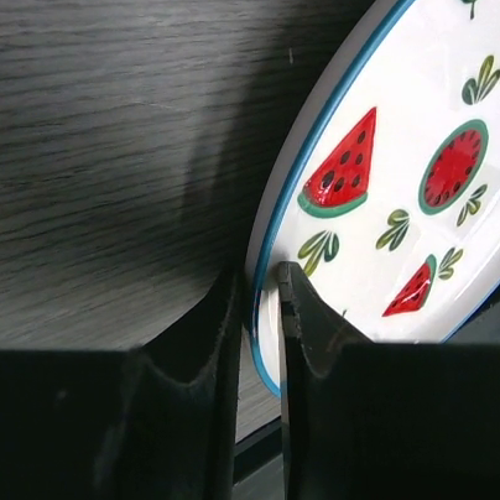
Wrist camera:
If I'm looking through this camera, how far away is the petal-patterned plate at (x=447, y=129) (cm)? A rough figure will do.
Answer:
It's about 16 cm away.
In order to align with the petal-patterned plate at (x=447, y=129), should the arm translate left or right?
Answer:
I'm going with right.
